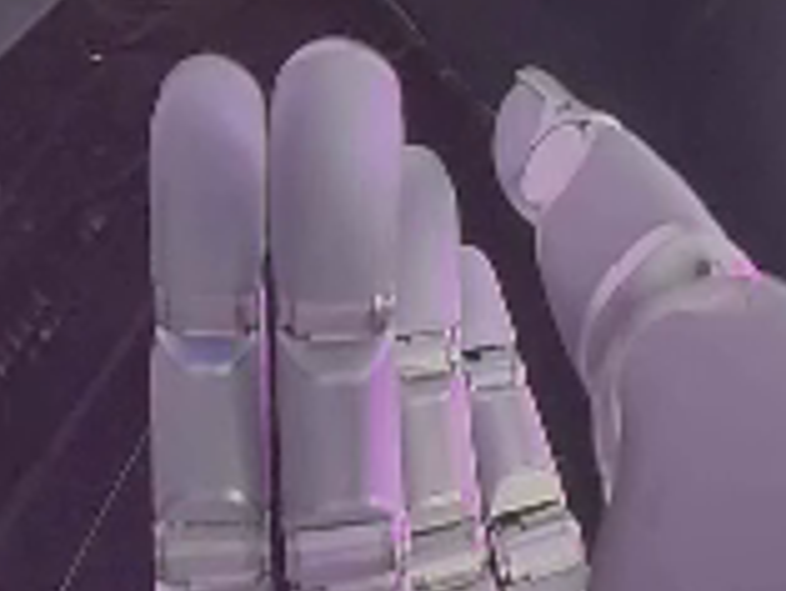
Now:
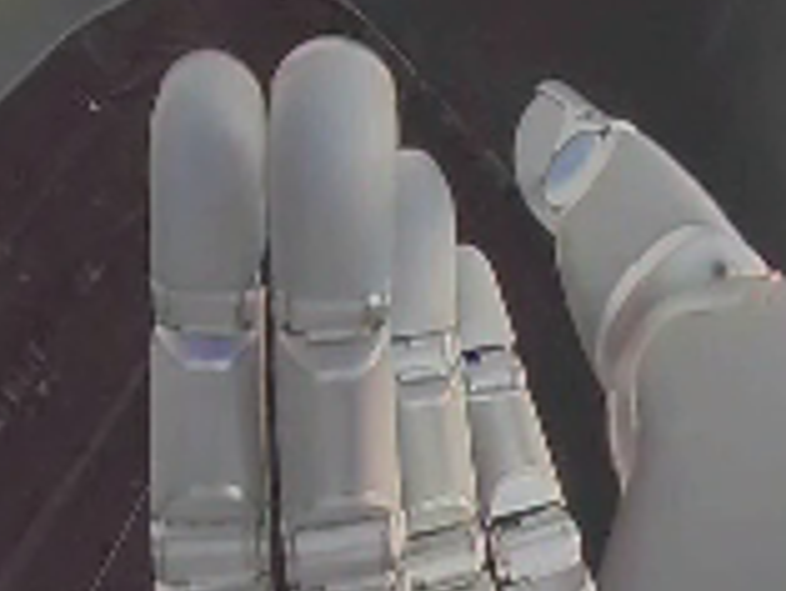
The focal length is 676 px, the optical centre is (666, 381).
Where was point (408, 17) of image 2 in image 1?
out of view
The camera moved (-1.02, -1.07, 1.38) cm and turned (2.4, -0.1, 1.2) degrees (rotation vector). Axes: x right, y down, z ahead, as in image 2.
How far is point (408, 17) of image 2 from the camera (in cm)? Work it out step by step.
Same point in image 1: out of view, so can't triangulate
Depth ≈ 88.8 cm
